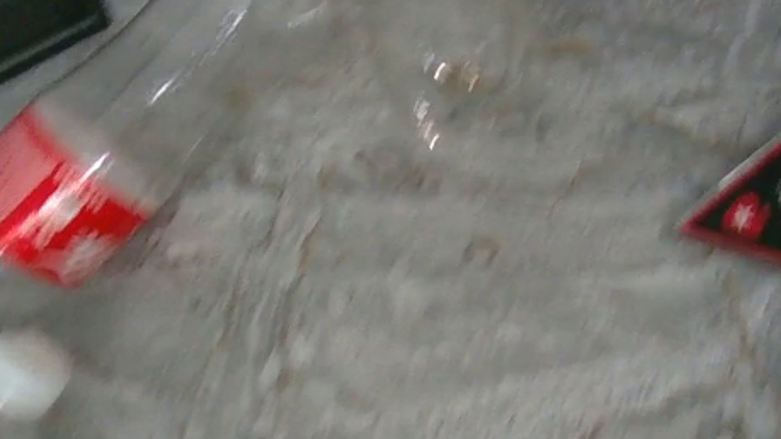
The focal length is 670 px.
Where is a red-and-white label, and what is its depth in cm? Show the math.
Pixel: (24, 194)
Edge pixels: (0, 255), (82, 163)
Size in pixels = sqrt((82 - 0)**2 + (255 - 163)**2) = 123 px
Physical size ~ 4.7 cm
Distance = focal length * physical size / size in pixels = 670 * 4.7 / 123 = 25.6 cm
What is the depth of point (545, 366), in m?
0.27
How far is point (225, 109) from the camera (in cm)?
30.1
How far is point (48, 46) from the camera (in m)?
0.31
